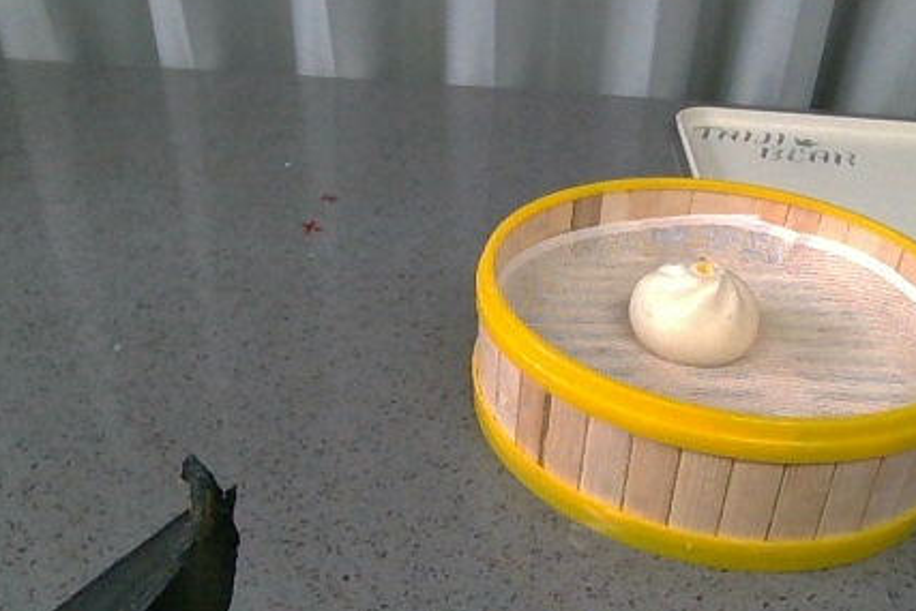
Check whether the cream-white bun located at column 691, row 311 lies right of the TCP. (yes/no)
Yes.
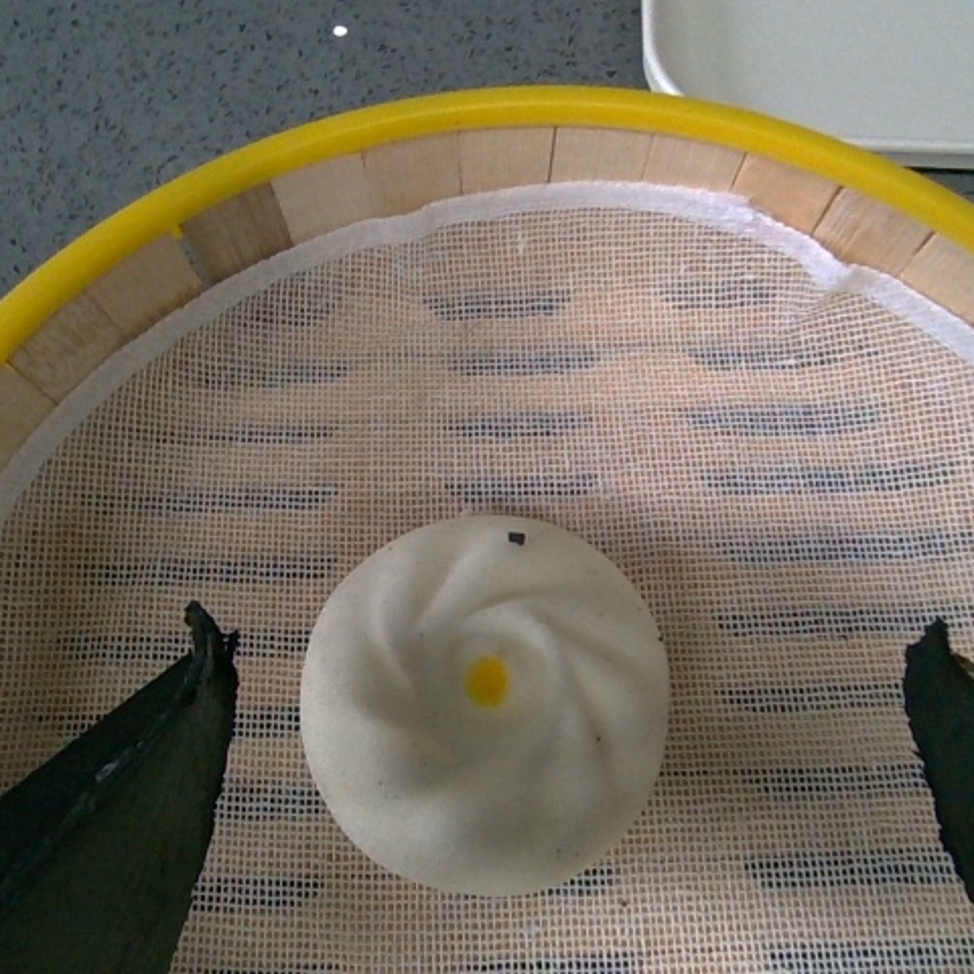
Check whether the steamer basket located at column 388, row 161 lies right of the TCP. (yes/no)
No.
